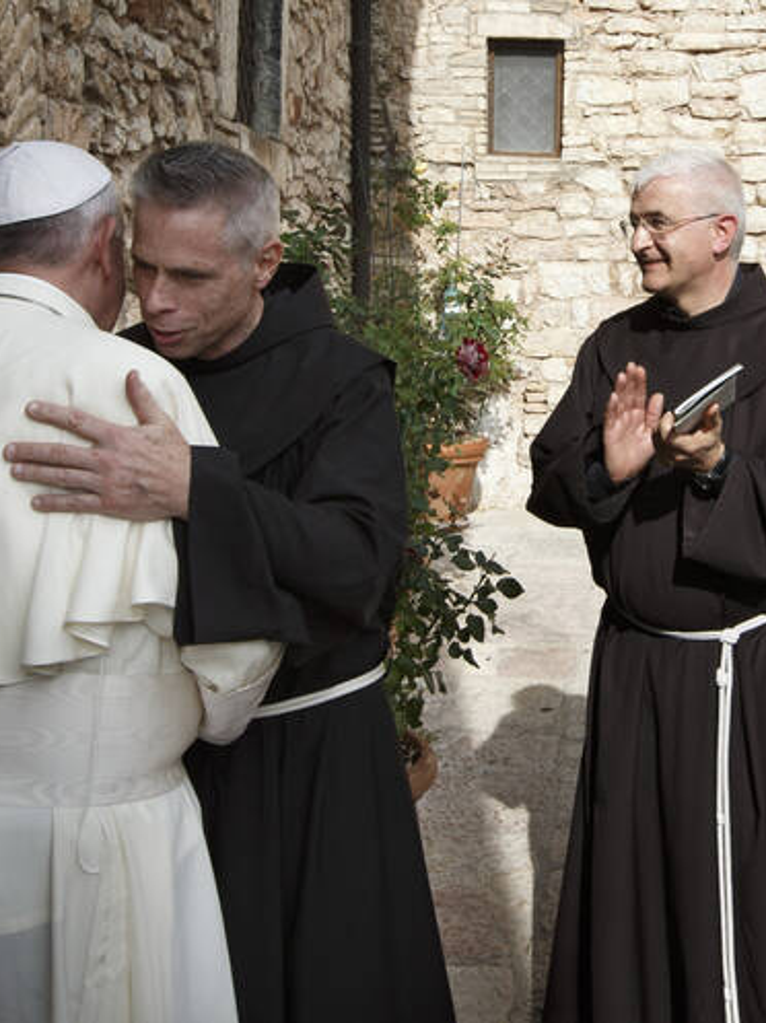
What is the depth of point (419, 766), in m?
4.12
